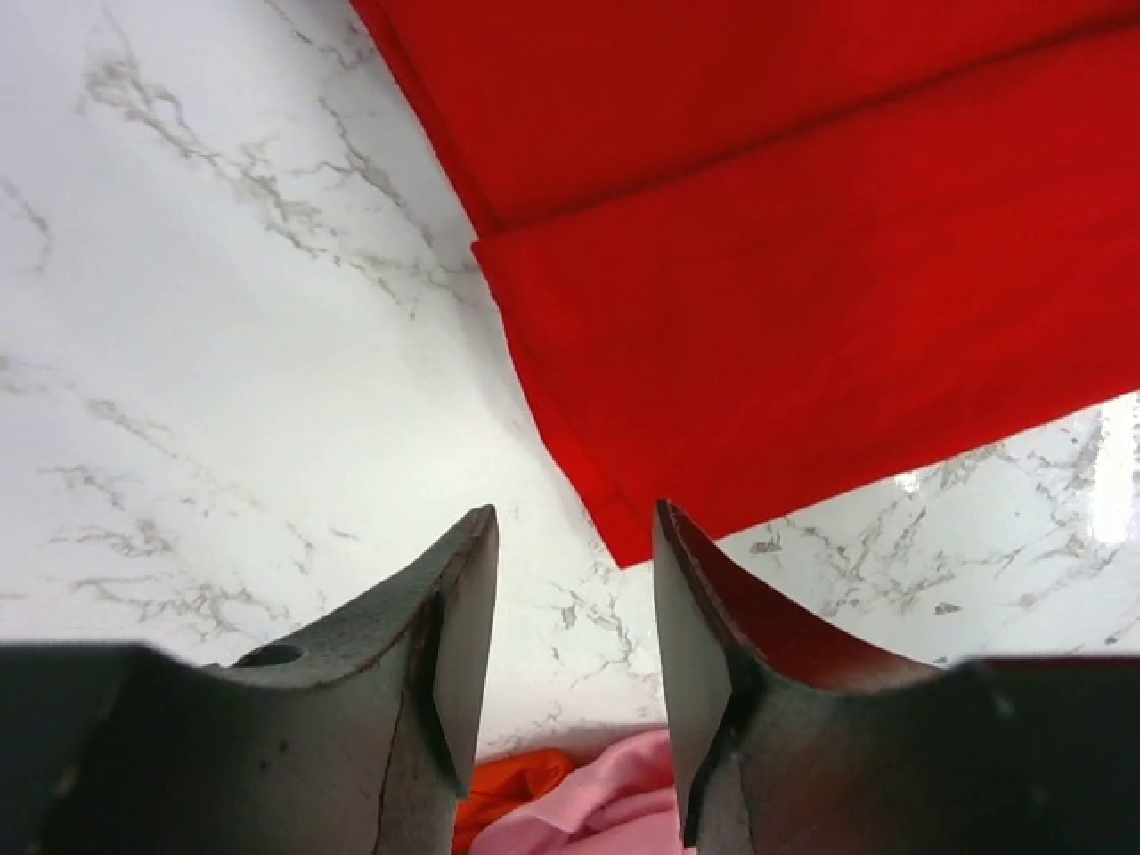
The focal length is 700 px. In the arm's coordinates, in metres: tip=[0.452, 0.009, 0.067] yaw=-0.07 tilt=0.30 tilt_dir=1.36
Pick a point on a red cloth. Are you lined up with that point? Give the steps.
Red cloth: pixel (809, 248)
Spot straight below the gripper: (566, 396)
Offset right in the image: about 0.060 m
Offset up in the image: about 0.040 m
Image right, in the arm's axes = (cos(yaw), sin(yaw)) = (cos(-0.07), sin(-0.07)) = (0.998, -0.070)
Image up, in the arm's axes = (-sin(yaw), cos(yaw)) = (0.070, 0.998)
Move = offset right * image right + offset up * image up = 0.060 * (0.998, -0.070) + 0.040 * (0.070, 0.998) = (0.063, 0.036) m
Goal = tip + move = (0.452, 0.009) + (0.063, 0.036) = (0.515, 0.045) m
Length of the move = sqrt(0.063^2 + 0.036^2) = 0.073 m
Lined up (within 0.02 m)? 0.073 >= 0.02, so no
